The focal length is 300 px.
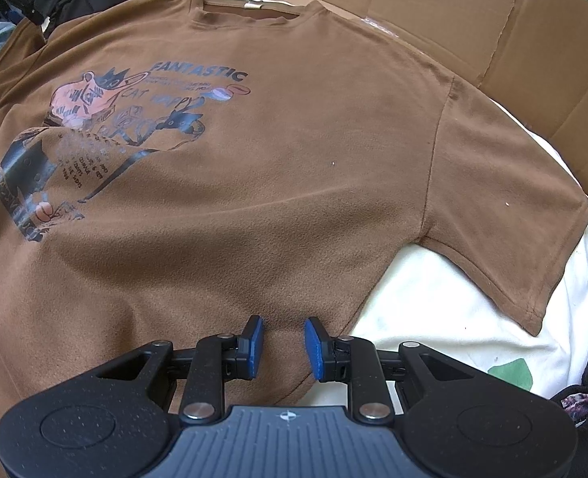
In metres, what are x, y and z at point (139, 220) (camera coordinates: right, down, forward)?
(-0.086, -0.011, 0.152)

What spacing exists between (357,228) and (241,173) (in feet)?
0.276

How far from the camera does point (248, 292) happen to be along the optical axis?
15.0 cm

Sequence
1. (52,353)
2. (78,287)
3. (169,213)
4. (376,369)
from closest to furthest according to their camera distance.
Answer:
(376,369)
(52,353)
(78,287)
(169,213)

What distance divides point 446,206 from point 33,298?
0.261 metres

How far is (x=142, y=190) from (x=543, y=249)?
29.7cm

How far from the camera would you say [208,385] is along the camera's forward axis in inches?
2.50

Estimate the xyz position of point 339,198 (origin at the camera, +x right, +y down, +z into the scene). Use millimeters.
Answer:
(27, -24, 178)

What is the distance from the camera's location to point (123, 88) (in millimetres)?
225

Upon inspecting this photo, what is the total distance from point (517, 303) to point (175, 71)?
0.339 meters

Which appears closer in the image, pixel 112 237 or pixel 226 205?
pixel 112 237

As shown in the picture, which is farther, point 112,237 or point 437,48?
point 437,48

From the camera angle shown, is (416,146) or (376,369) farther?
(416,146)

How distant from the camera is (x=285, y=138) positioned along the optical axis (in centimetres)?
20.4

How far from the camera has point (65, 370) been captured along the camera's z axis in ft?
0.307

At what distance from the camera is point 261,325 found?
0.119 m

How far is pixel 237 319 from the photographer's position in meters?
0.139

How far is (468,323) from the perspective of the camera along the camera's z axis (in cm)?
15.8

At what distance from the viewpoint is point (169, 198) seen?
179mm

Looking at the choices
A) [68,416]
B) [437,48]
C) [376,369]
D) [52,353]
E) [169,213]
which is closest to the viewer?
[68,416]

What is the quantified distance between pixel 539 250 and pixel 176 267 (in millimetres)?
252

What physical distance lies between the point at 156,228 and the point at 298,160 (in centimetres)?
10.2

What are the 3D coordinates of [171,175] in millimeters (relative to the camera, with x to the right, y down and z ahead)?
(-81, -43, 184)
